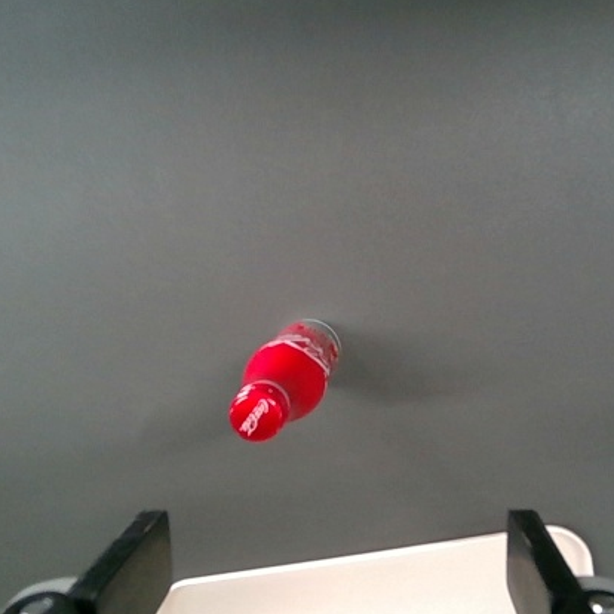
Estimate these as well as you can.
true width of the red cap:
31 mm
depth reading for the bottle:
337 mm
